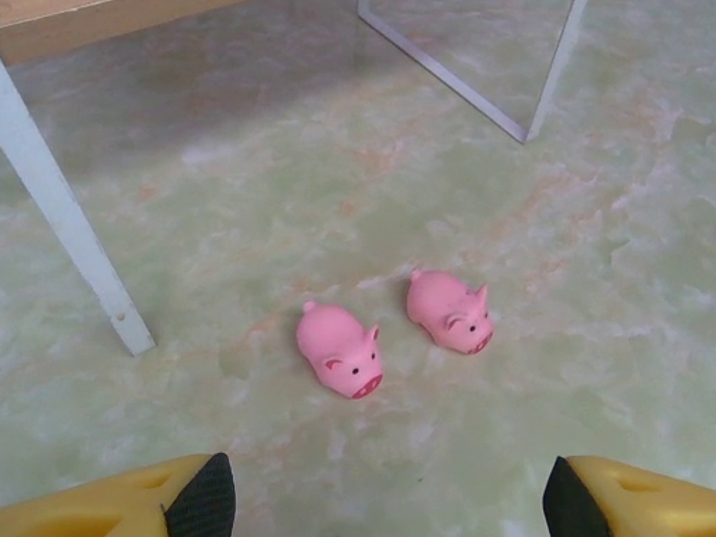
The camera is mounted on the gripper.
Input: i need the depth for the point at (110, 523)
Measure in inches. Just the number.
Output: 3
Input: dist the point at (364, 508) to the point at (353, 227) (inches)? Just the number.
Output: 6
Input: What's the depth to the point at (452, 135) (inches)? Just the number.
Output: 15
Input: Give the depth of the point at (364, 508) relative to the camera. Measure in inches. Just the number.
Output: 9
